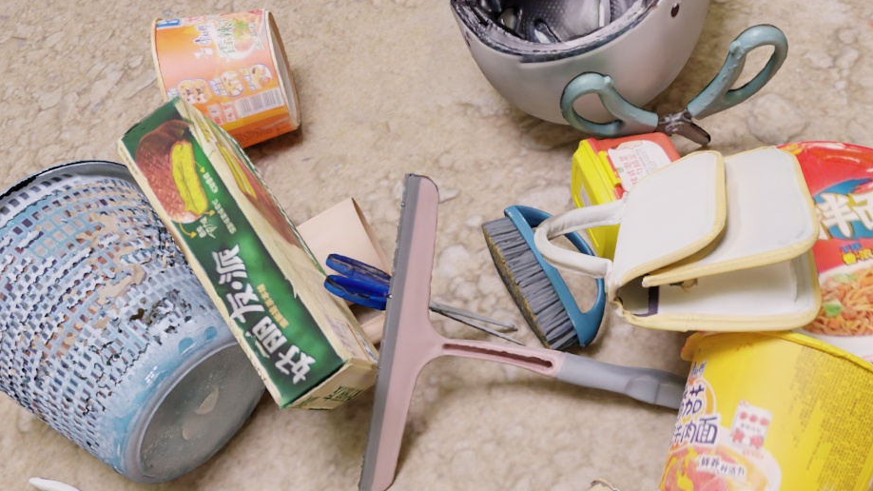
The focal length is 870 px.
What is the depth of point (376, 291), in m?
0.658
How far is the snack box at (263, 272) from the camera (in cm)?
65.3
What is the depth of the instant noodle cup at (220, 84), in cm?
87.9
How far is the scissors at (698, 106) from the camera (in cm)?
67.4
